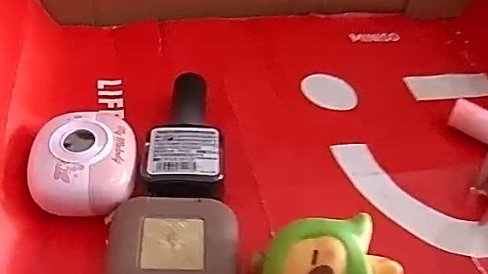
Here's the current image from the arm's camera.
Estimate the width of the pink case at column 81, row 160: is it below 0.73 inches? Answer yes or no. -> no
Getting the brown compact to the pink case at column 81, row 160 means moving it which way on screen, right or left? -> left
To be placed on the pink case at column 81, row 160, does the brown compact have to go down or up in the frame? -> up
